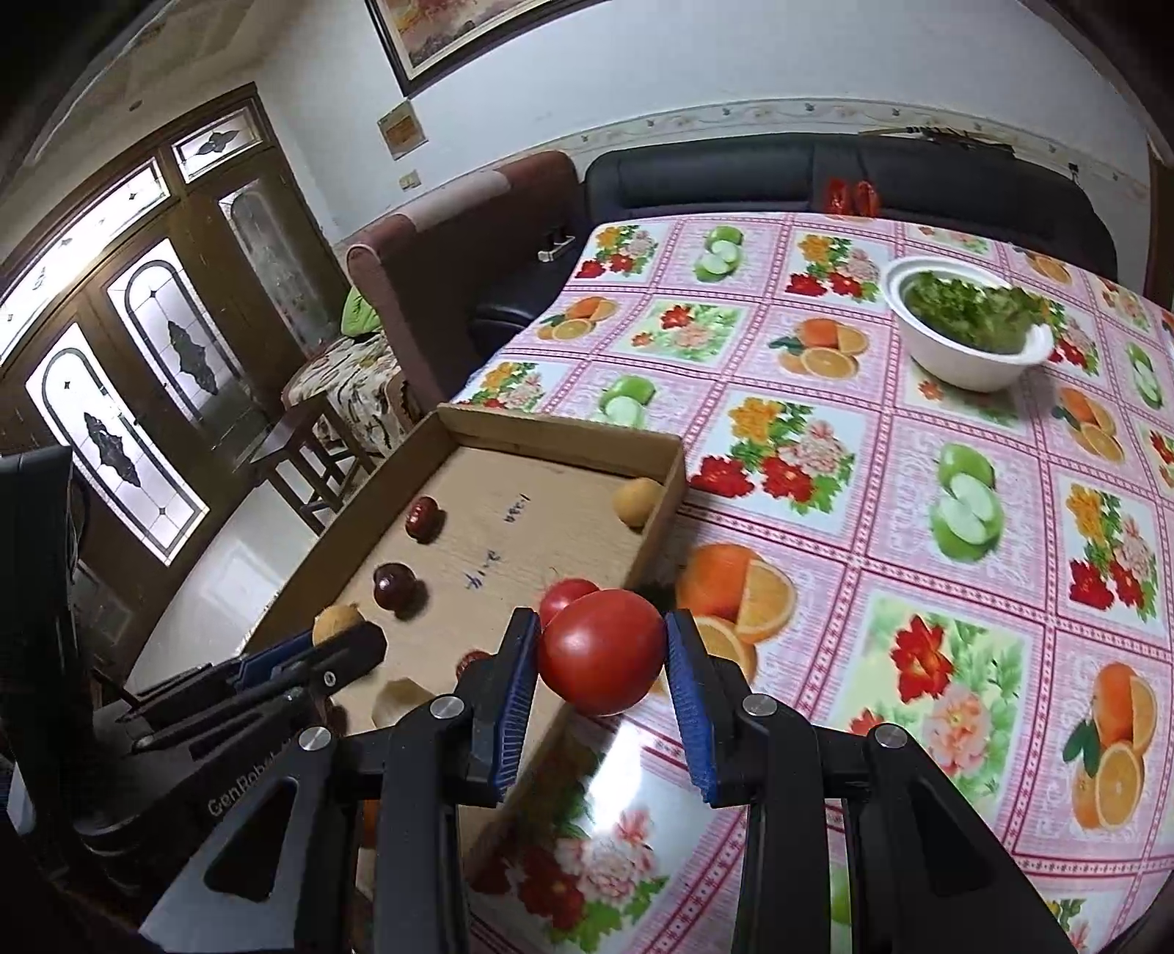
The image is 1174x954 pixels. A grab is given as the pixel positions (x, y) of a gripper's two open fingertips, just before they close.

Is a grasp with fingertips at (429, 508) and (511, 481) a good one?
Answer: No

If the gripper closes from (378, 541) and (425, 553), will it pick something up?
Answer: No

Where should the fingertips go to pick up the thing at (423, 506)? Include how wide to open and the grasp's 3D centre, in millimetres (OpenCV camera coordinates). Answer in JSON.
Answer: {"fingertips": [[403, 522], [453, 532]], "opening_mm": 50, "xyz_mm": [-117, 15, 291]}

